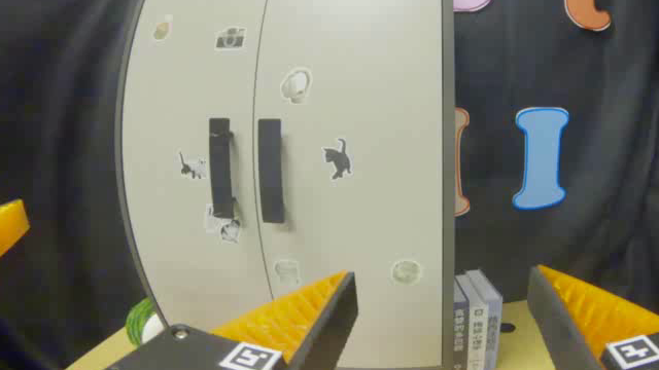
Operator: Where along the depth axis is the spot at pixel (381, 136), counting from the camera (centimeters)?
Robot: Roughly 50.5 centimeters.
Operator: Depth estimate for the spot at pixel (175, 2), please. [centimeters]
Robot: Roughly 50.8 centimeters.
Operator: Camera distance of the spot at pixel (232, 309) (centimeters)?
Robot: Roughly 57.1 centimeters.
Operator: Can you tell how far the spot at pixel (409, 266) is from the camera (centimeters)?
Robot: Roughly 52.8 centimeters.
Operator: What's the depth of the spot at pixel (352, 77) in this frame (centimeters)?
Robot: Roughly 49.9 centimeters.
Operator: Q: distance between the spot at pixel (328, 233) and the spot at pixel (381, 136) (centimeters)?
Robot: Roughly 19.5 centimeters.
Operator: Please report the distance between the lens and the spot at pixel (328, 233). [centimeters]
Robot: Roughly 53.1 centimeters.
